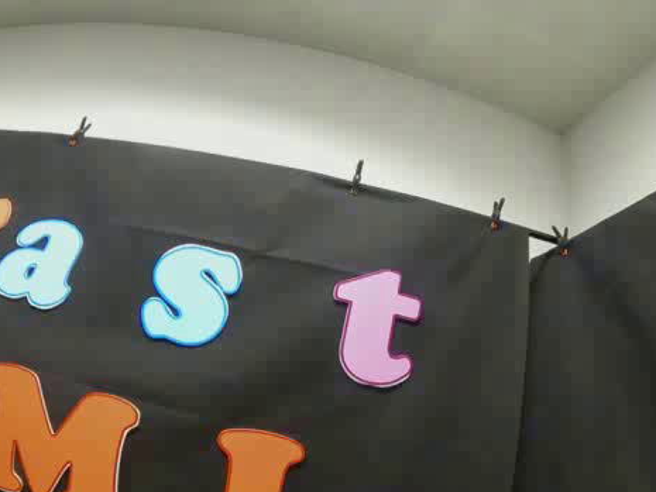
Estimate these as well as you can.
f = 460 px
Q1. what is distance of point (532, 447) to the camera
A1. 85.0 cm

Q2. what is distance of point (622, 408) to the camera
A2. 66.9 cm

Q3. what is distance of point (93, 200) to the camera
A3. 107.9 cm

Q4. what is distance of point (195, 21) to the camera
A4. 260.3 cm

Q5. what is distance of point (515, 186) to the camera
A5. 256.8 cm

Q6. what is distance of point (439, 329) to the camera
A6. 98.6 cm

